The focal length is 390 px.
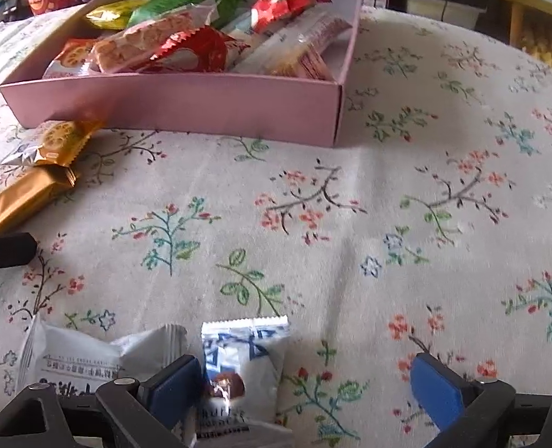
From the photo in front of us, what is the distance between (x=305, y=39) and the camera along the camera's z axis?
25.7cm

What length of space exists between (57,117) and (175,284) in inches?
6.82

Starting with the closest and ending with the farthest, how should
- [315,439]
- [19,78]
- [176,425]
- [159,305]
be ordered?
[176,425] < [315,439] < [159,305] < [19,78]

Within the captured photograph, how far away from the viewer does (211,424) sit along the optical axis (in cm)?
10.9

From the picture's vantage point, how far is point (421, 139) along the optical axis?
0.758 ft

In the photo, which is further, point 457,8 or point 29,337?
point 457,8

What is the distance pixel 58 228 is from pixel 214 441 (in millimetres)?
161

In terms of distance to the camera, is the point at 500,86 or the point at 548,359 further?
the point at 500,86

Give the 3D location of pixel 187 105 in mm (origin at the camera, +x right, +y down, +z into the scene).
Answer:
(-54, -72, 226)

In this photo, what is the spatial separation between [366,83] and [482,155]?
0.099m

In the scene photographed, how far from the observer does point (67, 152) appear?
0.219 m

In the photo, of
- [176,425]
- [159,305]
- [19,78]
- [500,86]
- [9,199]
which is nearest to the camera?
[176,425]

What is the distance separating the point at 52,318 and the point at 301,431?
0.438 ft

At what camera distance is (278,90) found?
204 mm

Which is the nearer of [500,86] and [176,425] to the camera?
[176,425]

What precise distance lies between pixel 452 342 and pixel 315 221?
88mm

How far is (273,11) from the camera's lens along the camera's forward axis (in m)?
0.262

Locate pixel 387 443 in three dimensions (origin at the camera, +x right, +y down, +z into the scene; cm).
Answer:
(4.3, 8.5, 13.1)

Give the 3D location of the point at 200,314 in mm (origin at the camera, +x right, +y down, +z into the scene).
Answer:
(-34, 40, 170)

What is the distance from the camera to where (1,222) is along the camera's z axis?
0.645ft

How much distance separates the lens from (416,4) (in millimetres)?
895

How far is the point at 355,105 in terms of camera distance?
253mm

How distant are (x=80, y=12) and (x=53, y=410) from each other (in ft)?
1.179
